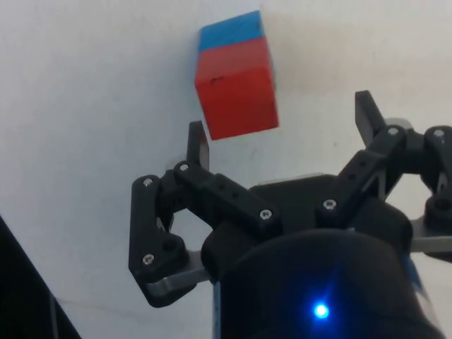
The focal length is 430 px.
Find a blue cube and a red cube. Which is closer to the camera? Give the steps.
Blue cube: at (232, 30), depth ≈ 33.0 cm
Red cube: at (236, 87), depth ≈ 28.1 cm
Compare the depths: 28.1 < 33.0
Answer: red cube
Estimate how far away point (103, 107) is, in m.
0.409
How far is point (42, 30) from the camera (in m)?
0.364
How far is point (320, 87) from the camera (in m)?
0.387
